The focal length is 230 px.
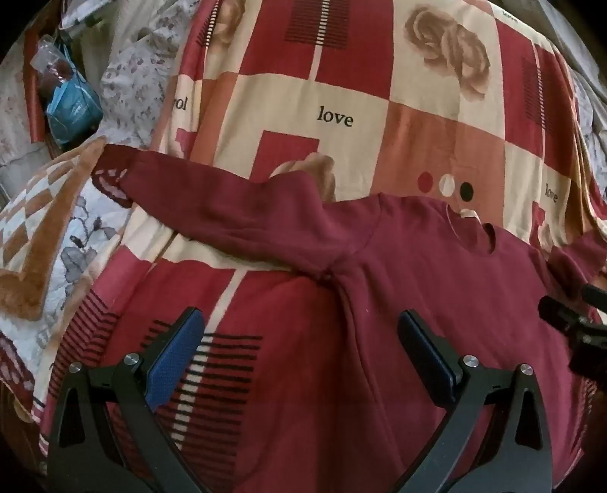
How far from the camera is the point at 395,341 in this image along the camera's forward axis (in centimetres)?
17.0

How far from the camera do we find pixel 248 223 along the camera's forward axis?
25.8 cm

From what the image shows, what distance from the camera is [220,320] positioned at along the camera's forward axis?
0.628 feet

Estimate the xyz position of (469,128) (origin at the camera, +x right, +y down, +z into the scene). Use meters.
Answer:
(0.292, -0.210, 0.288)

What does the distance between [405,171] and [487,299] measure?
0.229 meters

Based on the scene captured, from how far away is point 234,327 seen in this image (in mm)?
187

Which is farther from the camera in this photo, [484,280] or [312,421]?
[484,280]

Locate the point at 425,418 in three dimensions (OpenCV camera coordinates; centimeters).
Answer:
(9.1, 12.4, 12.1)

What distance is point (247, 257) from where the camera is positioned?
9.57 inches

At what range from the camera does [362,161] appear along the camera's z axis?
0.334 m

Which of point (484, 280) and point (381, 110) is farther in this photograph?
point (381, 110)

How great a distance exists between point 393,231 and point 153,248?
1.008 feet

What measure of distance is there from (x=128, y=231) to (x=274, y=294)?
9.52 inches

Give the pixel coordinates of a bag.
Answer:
(72, 110)

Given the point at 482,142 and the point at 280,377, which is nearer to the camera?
the point at 280,377

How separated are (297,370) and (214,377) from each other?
0.066 meters

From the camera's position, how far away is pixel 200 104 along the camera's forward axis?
1.045ft

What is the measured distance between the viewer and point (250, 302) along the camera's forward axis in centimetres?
20.7
